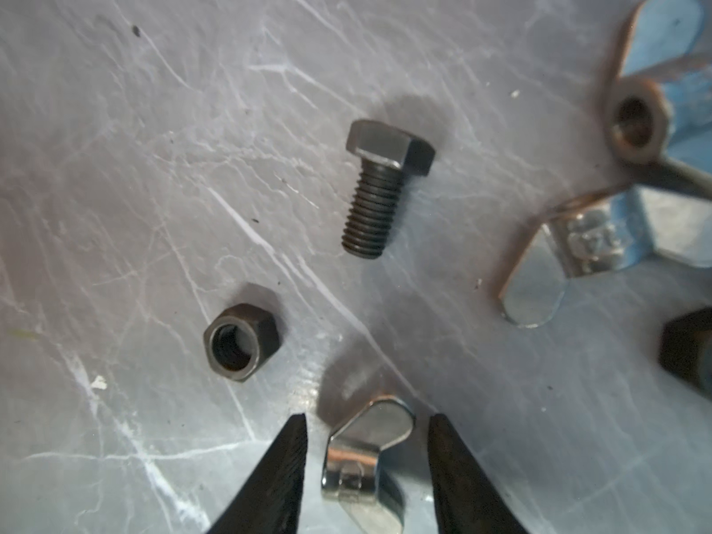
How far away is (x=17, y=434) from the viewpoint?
0.469ft

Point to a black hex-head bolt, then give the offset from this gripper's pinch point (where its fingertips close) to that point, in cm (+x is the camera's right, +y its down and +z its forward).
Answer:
[380,189], offset (0.4, -6.8, -1.6)

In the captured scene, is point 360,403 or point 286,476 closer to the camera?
point 286,476

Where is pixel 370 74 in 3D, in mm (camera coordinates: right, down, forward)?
(5, -56, 92)

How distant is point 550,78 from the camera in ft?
0.266

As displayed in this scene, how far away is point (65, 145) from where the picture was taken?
4.80 inches

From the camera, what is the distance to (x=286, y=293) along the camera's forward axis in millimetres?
106

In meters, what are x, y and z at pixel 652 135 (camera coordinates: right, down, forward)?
(0.071, -0.029, 0.068)

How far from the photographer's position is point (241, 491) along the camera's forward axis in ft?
0.220

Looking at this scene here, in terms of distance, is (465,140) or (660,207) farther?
(465,140)

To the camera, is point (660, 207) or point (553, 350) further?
point (553, 350)

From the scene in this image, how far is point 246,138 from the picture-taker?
0.341ft

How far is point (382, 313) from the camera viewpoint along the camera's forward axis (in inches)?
3.88

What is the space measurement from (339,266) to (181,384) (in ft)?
0.253

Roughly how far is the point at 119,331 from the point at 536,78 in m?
0.169

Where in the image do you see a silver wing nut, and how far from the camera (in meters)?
(365,456), 0.089 meters

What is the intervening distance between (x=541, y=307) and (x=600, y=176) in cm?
3.9

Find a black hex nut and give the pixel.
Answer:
(241, 332)

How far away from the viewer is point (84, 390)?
0.431ft

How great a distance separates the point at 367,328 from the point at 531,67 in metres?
0.088
